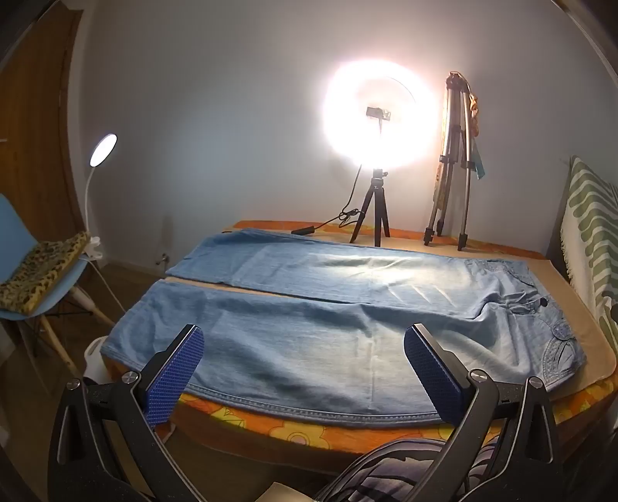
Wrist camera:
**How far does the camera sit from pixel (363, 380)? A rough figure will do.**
261 millimetres

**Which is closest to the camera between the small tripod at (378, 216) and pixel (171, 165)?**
the small tripod at (378, 216)

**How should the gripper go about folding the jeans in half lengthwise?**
Grip one leg at the hem and the waist side, lift it gently, lay it over the other leg, and smooth out the wrinkles.

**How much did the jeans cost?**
The photo can't tell us that.

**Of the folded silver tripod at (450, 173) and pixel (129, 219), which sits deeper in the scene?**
pixel (129, 219)

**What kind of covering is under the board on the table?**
The table has an orange covering with a floral pattern.

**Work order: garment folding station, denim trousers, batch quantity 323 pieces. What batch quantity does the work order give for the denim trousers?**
The work order gives a batch quantity of 323 pieces.

